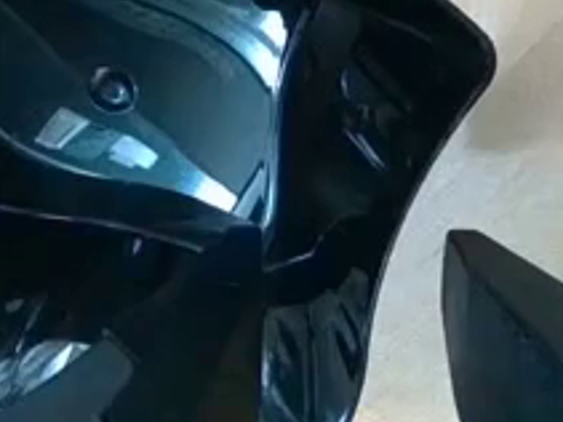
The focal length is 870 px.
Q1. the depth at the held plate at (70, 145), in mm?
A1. 130

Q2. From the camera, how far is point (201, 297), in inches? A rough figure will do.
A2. 3

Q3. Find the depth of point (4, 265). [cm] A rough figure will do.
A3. 13

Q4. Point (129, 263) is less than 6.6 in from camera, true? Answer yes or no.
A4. yes

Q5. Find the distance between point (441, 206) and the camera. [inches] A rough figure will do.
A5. 5

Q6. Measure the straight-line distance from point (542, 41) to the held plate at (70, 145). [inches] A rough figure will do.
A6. 3

